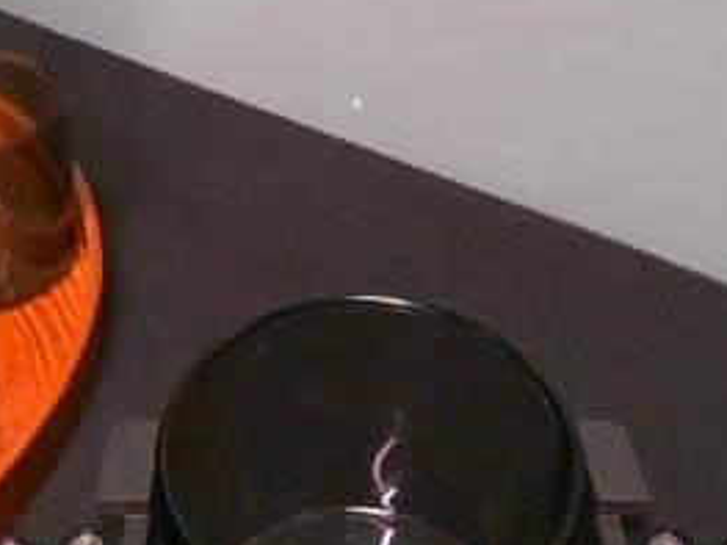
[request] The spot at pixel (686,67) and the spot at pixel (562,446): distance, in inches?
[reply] 8.8
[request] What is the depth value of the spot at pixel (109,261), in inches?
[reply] 14.4
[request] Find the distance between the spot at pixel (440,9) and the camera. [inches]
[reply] 15.9
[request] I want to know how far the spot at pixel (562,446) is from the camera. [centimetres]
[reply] 18.1
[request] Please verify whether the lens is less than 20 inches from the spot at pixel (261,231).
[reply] Yes.
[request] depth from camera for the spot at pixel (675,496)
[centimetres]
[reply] 30.4
